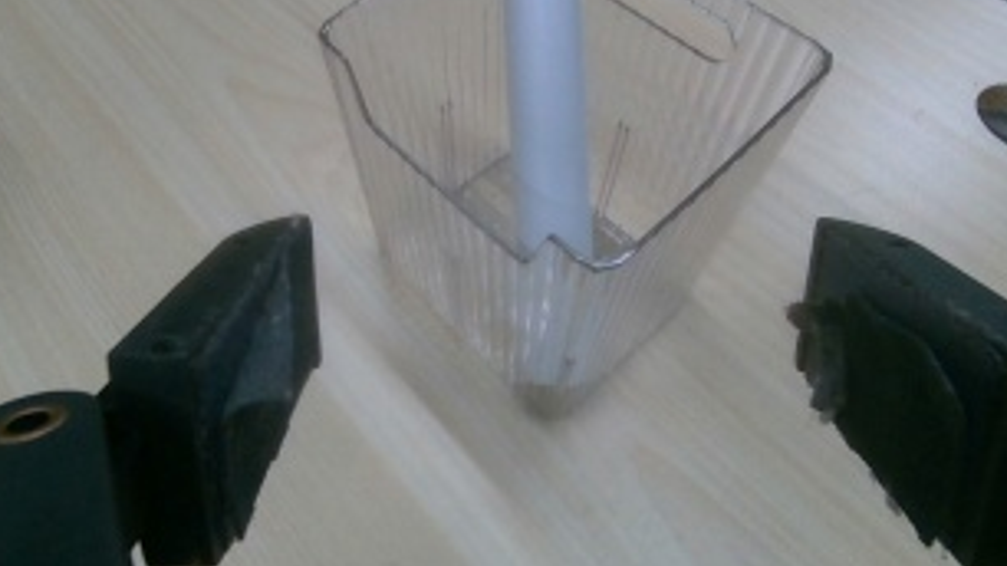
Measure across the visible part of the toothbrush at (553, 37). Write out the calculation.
Actual span ≈ 2.2 cm
Endpoints: (508, 40), (580, 36)
Span in the image = √((580 − 508)² + (40 − 36)²) = 72 px
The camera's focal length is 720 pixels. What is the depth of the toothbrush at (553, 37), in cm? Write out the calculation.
Depth = focal length × actual span ÷ span in the image = 720 × 2.2 ÷ 72 = 22.0 cm
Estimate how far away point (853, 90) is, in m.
0.343
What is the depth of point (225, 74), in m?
0.339
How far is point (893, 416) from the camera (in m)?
0.080
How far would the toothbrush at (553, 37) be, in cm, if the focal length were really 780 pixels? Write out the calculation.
Depth = focal length × actual span ÷ span in the image = 780 × 2.2 ÷ 72 = 23.8 cm
